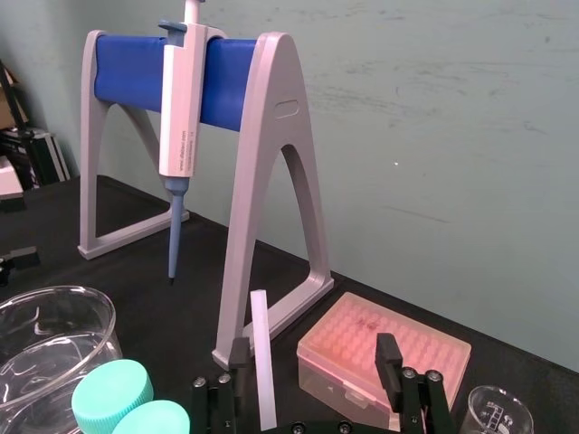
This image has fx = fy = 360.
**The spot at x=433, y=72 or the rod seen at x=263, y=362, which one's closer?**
The rod seen at x=263, y=362.

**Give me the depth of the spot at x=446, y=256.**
~65.8 cm.

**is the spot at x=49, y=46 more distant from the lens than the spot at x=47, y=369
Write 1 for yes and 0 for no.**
1

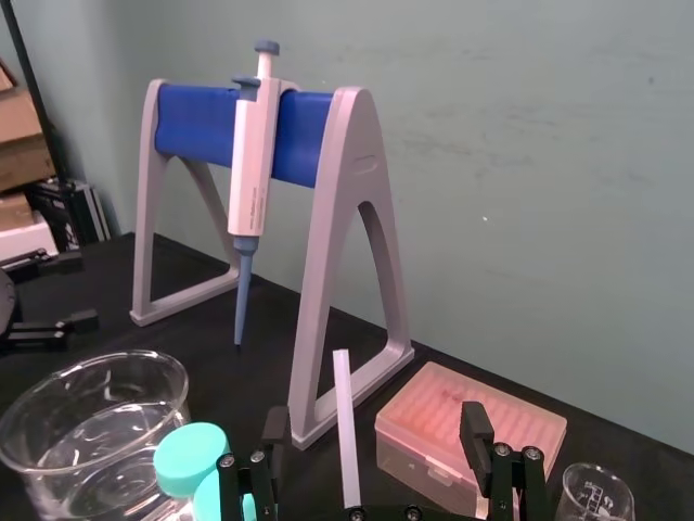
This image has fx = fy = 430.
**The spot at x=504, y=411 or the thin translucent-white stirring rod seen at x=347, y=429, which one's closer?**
The thin translucent-white stirring rod seen at x=347, y=429.

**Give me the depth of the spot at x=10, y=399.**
~41.3 cm.

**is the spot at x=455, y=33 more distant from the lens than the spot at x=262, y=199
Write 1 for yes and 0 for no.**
1

